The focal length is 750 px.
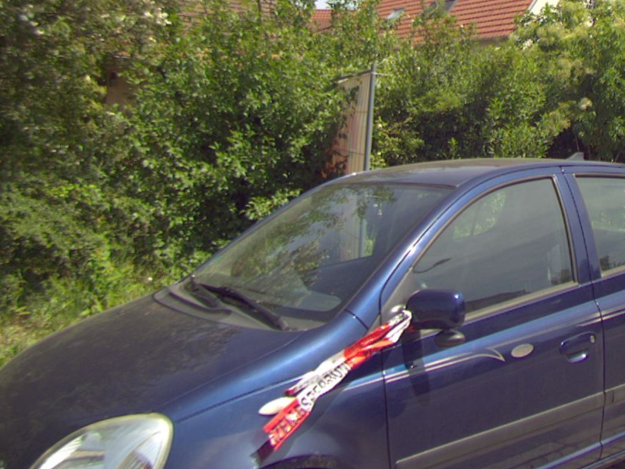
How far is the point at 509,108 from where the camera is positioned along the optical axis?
9.41 m

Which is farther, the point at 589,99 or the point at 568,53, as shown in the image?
the point at 568,53

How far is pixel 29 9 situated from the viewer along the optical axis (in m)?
4.73

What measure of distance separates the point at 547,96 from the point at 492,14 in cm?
2161

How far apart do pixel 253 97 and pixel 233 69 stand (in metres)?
0.42

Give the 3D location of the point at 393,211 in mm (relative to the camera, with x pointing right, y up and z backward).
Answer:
(327, 87, -2990)

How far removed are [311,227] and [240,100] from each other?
3.46 metres

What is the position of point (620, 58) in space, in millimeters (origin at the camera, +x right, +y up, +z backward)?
(4218, 2318, -9673)

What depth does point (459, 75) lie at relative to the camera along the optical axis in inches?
364

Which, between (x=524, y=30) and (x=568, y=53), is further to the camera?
(x=524, y=30)

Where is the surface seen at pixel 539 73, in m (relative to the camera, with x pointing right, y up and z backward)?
(3.46, 2.36, -10.99)

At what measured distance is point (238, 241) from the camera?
3632 mm

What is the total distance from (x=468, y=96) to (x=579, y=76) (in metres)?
1.96

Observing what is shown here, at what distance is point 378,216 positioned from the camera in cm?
290

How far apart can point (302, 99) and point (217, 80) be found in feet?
4.75

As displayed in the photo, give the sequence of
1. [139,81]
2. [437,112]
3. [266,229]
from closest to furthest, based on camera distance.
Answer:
1. [266,229]
2. [139,81]
3. [437,112]

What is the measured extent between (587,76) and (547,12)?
2365 millimetres

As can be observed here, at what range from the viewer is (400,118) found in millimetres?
9143

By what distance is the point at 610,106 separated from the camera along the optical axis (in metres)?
9.79

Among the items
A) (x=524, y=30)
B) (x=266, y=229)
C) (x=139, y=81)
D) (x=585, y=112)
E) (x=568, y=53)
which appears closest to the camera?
(x=266, y=229)

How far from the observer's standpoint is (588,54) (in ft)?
33.0

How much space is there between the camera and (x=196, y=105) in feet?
21.8
